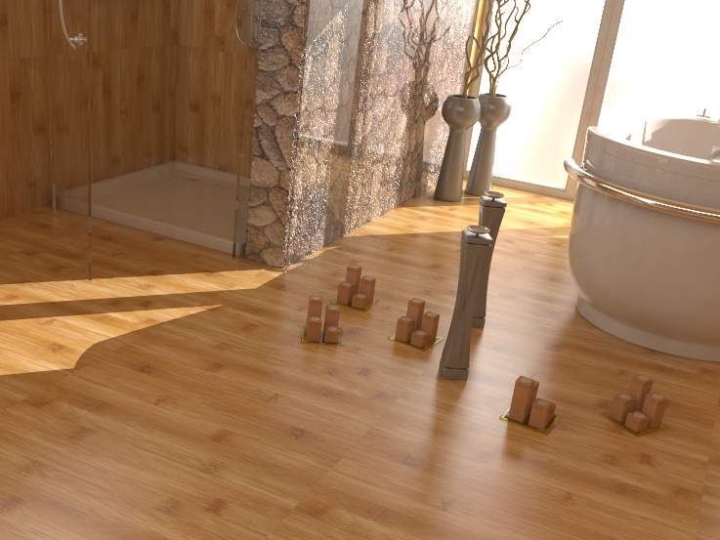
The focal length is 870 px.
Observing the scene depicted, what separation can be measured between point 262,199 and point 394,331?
78 centimetres

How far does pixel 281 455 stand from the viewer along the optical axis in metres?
2.17

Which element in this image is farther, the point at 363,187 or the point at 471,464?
the point at 363,187

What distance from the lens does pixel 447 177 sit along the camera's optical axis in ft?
15.2

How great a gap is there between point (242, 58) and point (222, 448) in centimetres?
267

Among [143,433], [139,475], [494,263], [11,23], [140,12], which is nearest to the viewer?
[139,475]

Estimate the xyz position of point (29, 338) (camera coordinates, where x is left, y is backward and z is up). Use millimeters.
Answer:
(1017, -2606, -210)

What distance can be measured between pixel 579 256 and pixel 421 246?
3.01 feet

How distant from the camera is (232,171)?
455cm

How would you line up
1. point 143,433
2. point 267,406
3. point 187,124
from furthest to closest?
point 187,124
point 267,406
point 143,433

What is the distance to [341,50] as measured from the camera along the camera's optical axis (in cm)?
336

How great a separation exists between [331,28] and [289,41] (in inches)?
8.2

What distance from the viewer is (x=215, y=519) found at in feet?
6.19

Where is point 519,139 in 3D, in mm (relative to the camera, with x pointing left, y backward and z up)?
(-906, -5057, 746)

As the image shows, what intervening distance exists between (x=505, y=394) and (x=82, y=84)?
1713mm

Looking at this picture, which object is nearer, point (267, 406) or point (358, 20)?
point (267, 406)

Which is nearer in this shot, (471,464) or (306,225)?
(471,464)

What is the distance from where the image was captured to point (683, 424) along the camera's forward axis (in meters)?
2.59

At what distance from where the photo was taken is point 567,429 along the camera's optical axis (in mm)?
2474

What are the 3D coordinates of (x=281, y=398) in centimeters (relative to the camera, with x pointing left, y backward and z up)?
(22, -244, -37)

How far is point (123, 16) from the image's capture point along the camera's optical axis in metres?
4.03

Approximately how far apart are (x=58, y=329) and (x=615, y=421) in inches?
67.7

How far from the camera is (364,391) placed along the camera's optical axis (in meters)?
2.54
